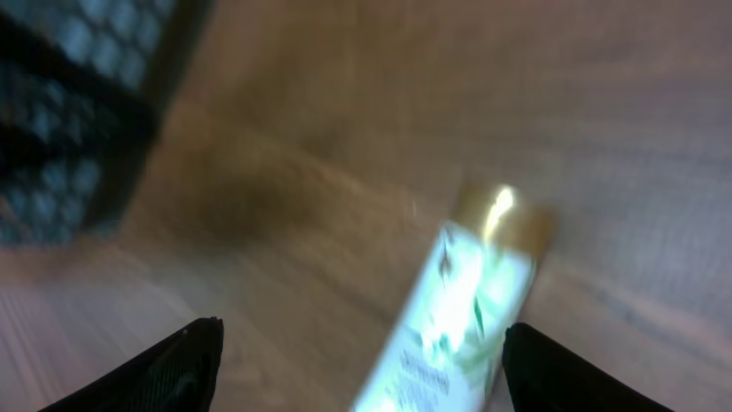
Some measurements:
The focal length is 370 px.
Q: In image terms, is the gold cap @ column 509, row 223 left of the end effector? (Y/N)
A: N
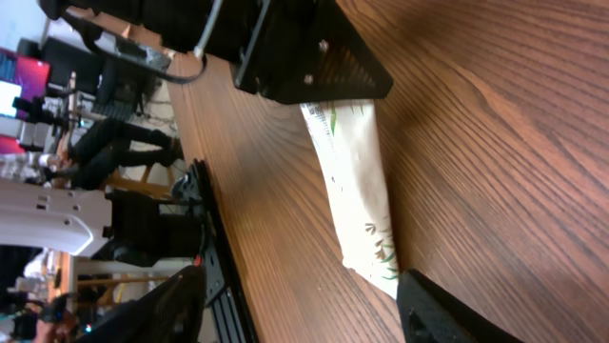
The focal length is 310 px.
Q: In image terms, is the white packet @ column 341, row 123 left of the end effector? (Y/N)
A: N
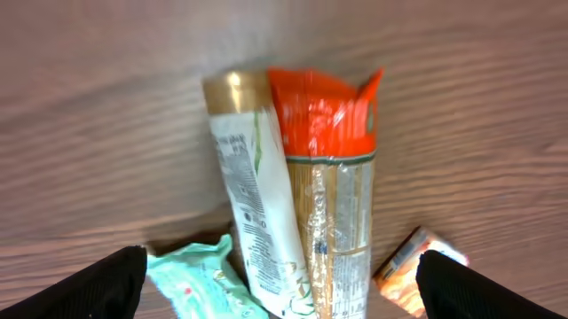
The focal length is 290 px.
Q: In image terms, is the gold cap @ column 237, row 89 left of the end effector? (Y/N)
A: Y
